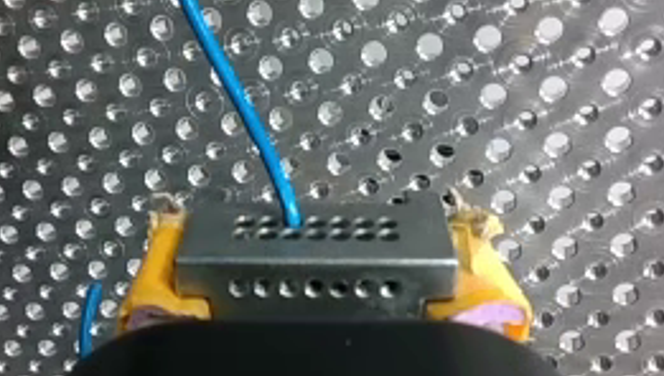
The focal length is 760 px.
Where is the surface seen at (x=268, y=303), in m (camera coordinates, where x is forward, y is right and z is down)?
(0.120, -0.010, 0.018)

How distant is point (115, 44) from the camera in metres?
0.299

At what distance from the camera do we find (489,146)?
279 mm

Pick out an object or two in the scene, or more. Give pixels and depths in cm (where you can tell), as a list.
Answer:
- connector (311, 257): 11.7 cm
- blue cable (214, 62)

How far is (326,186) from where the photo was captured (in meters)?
0.302

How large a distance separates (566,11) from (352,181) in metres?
0.098

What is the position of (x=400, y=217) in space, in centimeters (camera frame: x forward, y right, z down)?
(12.7, 1.1, 0.5)

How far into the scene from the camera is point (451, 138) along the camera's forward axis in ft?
0.922

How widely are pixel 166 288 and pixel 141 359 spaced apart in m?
0.038

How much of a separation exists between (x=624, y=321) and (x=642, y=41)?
106mm

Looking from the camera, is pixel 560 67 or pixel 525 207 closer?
pixel 560 67

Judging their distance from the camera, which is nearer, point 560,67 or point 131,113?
point 560,67

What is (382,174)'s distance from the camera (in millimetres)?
293

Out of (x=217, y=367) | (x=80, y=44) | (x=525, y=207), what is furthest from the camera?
(x=80, y=44)

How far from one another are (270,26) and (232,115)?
0.040 metres

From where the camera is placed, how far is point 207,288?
4.67 inches

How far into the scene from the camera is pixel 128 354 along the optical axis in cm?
8.3

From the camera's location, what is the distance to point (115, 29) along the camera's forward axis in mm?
299
